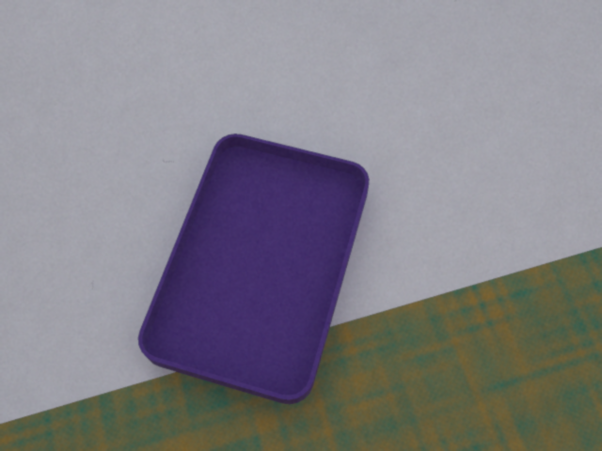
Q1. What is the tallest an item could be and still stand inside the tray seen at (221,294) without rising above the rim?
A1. 8 mm

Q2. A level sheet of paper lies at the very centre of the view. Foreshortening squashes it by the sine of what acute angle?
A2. 65°

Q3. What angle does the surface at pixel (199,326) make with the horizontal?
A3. 0°

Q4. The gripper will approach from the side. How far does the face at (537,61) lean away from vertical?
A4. 90°

